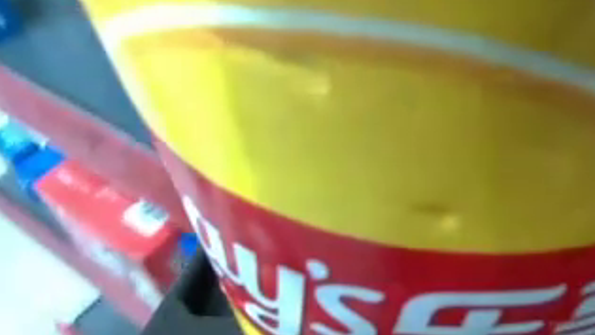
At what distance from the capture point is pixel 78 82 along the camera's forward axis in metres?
0.531

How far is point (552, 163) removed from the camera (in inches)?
1.62

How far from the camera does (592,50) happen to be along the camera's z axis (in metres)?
0.035

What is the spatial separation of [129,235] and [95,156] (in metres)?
0.237

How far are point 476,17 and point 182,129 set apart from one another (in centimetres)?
2.5

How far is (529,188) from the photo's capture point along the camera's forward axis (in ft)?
0.140

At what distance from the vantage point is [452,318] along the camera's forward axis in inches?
2.09

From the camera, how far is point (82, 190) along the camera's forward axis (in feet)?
2.632

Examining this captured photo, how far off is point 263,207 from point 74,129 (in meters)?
0.511

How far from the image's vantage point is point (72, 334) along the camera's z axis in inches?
54.68

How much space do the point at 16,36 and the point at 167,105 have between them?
60.2 cm

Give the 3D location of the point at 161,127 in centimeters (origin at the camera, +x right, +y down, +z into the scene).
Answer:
(-1.1, -0.3, 5.3)

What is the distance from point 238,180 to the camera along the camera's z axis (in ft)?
0.162

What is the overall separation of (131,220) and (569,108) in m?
0.746

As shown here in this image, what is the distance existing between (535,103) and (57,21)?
2.025 ft

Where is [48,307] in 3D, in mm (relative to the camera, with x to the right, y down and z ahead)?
(-560, 321, 1543)

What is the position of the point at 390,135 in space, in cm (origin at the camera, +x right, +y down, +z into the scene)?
(0.6, -0.2, 4.1)

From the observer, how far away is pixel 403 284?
51 millimetres
